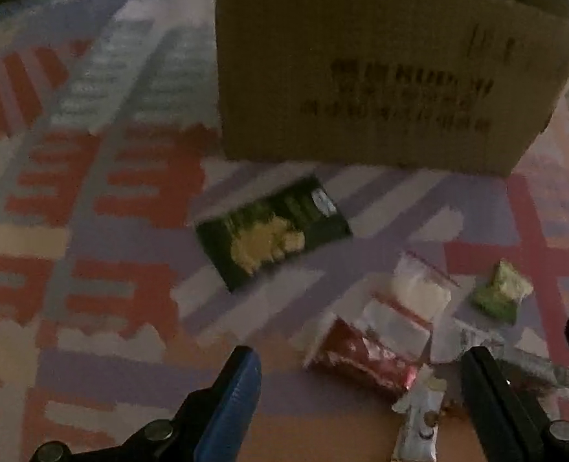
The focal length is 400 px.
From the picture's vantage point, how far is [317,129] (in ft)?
0.85

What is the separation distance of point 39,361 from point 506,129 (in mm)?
350

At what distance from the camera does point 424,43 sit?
0.20 m

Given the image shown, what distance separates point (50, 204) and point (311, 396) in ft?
0.77

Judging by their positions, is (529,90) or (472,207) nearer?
(529,90)

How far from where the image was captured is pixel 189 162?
0.954ft

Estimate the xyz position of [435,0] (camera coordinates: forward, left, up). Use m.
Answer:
(0.172, -0.072, 0.122)

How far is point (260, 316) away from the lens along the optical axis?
8.87 inches

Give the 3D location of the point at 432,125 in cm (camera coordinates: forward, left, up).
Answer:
(25.1, -9.8, 7.3)

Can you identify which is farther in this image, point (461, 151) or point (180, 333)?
point (461, 151)

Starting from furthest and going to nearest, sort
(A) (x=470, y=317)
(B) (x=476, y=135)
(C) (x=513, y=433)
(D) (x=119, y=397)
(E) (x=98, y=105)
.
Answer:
(E) (x=98, y=105) → (B) (x=476, y=135) → (A) (x=470, y=317) → (D) (x=119, y=397) → (C) (x=513, y=433)

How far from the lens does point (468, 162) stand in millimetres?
281

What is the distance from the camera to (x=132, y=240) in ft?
0.83

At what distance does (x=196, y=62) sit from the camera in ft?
1.20

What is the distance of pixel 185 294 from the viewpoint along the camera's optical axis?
0.763 ft

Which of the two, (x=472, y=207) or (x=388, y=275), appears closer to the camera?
(x=388, y=275)

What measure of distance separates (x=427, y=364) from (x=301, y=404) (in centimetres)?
7.5

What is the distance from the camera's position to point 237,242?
0.24 metres

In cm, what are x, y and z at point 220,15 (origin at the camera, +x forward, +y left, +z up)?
(18.9, 3.9, 11.4)

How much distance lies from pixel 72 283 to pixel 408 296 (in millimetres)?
215

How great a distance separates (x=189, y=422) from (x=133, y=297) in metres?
0.16

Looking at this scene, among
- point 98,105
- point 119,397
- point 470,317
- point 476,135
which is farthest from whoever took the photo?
point 98,105

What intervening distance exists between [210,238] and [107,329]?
0.09 metres
